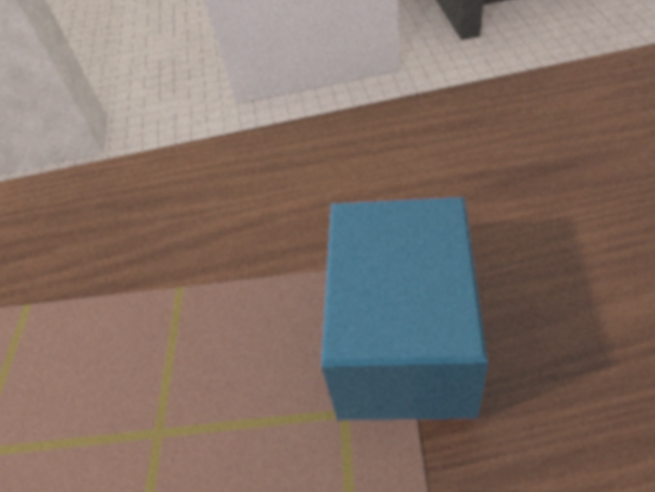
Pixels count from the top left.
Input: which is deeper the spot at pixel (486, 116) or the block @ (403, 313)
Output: the spot at pixel (486, 116)
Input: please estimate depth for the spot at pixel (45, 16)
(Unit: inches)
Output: 57.8 inches
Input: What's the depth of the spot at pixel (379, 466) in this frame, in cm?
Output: 15.8 centimeters
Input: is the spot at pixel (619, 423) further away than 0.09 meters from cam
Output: yes
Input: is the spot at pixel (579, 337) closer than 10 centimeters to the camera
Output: no
